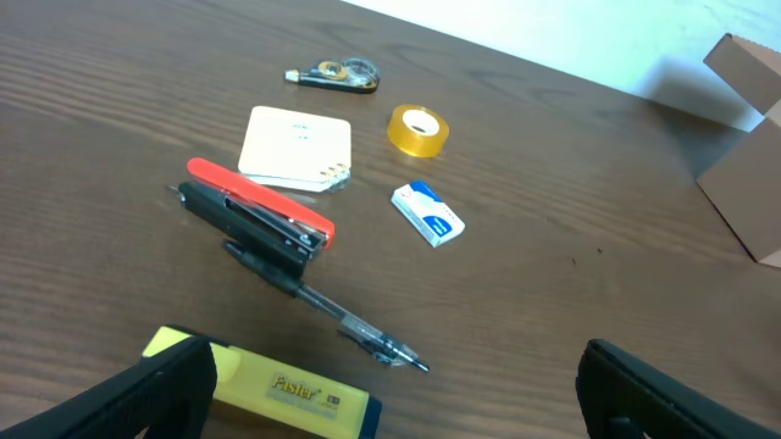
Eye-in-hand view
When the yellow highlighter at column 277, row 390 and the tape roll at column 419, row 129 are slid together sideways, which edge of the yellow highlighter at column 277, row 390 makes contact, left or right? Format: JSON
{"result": "right"}
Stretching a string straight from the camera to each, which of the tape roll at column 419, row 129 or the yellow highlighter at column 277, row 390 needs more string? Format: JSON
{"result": "the tape roll"}
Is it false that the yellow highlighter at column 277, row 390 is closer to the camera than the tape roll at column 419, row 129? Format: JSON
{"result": "no"}
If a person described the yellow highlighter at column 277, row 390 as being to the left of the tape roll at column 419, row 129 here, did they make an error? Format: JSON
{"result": "no"}
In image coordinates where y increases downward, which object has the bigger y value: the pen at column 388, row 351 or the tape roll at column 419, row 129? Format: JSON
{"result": "the pen"}
